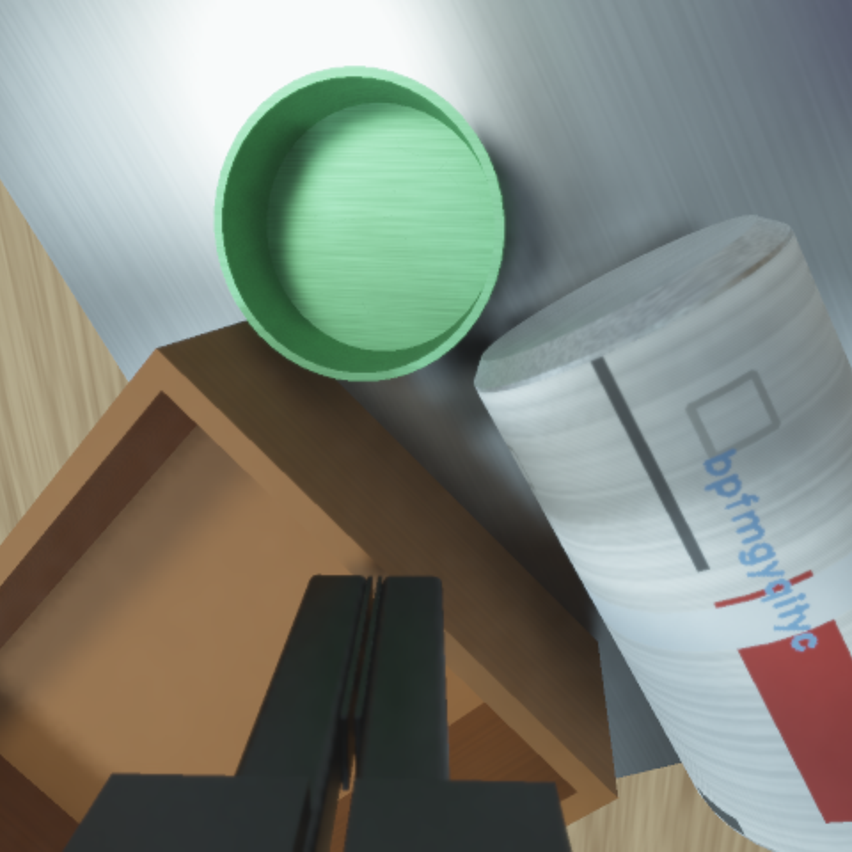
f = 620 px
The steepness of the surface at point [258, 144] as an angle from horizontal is 88 deg.
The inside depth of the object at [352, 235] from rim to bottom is 22 mm.
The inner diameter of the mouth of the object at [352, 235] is 64 mm.
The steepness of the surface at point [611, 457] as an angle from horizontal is 20 deg.
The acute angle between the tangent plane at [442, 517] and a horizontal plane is 90 deg.
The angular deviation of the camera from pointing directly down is 20 deg.
